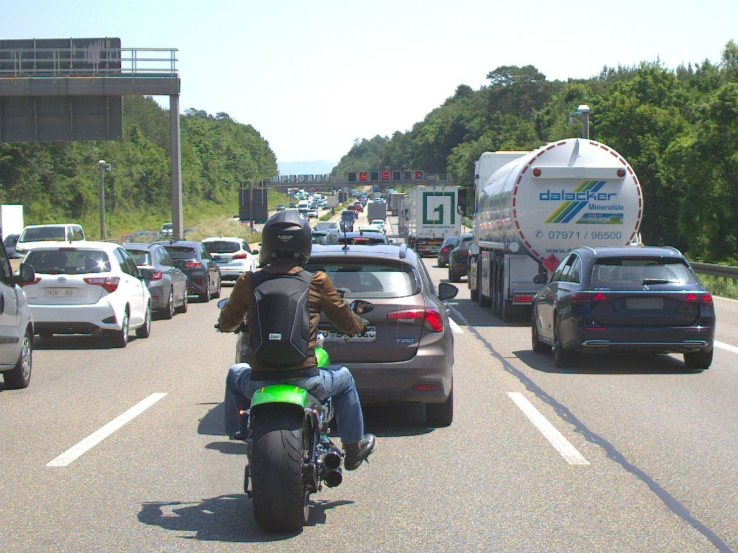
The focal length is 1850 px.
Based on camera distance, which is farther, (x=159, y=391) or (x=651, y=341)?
(x=651, y=341)

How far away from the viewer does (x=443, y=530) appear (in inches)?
385

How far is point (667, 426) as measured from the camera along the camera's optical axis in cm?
1537

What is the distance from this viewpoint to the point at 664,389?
19027 millimetres

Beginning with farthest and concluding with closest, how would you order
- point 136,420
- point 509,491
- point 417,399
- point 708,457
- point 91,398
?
point 91,398 → point 136,420 → point 417,399 → point 708,457 → point 509,491

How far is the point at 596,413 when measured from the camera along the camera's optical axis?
647 inches

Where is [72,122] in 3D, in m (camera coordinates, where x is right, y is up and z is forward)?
(-11.71, 6.06, 73.10)

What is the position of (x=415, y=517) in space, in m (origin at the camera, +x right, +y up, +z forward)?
(0.26, -1.33, 10.28)

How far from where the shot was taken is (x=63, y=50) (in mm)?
72991

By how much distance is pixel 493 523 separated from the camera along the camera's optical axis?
32.9ft

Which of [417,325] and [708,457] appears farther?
[417,325]

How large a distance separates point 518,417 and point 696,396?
118 inches

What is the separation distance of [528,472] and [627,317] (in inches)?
358

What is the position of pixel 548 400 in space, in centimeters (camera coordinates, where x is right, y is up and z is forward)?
(172, -118, 1774)

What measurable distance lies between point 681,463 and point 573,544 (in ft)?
11.3

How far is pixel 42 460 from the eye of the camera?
12.8m

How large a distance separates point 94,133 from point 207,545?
65.2 m

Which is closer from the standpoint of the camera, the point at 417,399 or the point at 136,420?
the point at 417,399

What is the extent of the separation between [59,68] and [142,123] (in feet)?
12.6

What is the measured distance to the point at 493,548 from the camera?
917cm

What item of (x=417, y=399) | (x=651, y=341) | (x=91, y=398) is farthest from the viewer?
(x=651, y=341)

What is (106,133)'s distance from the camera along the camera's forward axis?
73.1 m

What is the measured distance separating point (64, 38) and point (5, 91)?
128 inches
